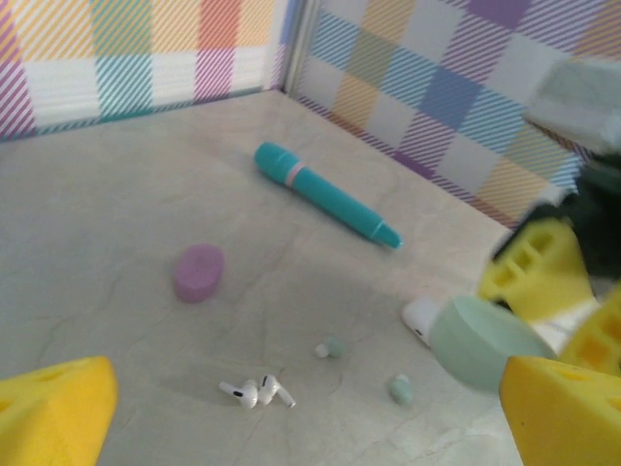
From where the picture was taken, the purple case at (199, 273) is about 35.5 cm away.
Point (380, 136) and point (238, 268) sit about 51.1 cm from each other.
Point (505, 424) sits 35.2 cm from the camera.
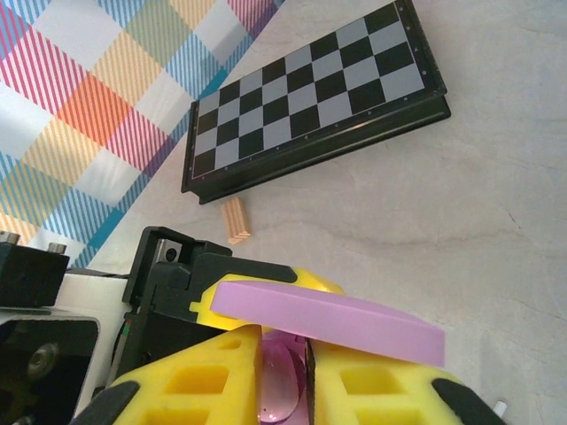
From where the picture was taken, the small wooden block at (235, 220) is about 46.1 cm away.
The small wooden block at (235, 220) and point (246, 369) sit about 39.7 cm from each other.
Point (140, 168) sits 66.9 cm from the camera.
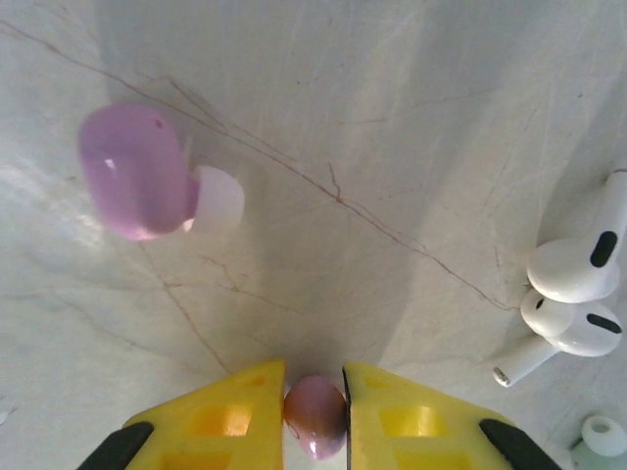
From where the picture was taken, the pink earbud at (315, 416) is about 8.6 cm away.
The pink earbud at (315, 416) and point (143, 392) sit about 4.1 cm from each other.
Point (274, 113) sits 6.9 cm from the camera.
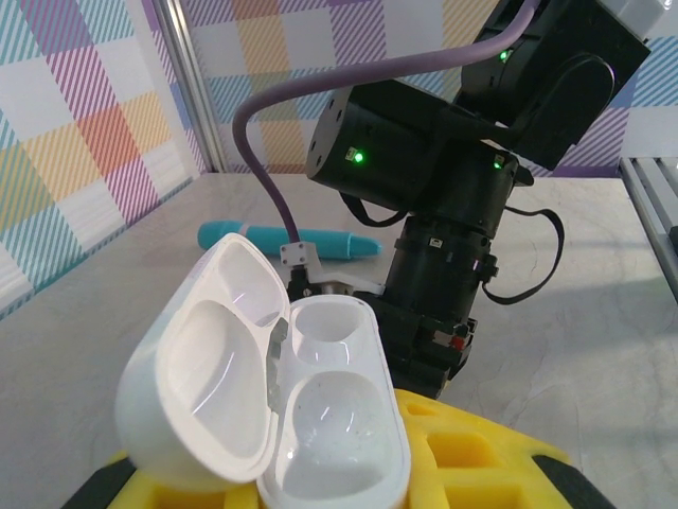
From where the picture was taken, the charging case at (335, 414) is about 7.2 cm away.
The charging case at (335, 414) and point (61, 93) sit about 68.8 cm from each other.
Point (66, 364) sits 41.7 cm from the camera.
